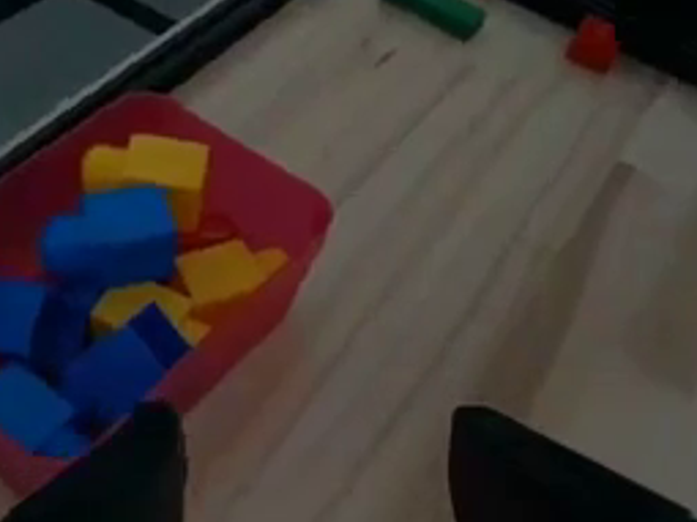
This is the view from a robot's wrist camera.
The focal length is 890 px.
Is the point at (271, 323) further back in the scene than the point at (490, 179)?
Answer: no
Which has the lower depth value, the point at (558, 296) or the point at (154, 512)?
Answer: the point at (154, 512)
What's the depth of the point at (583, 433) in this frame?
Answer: roughly 44.1 cm
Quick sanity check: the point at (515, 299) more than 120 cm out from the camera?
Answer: no
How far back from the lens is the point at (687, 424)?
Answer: roughly 45.8 cm
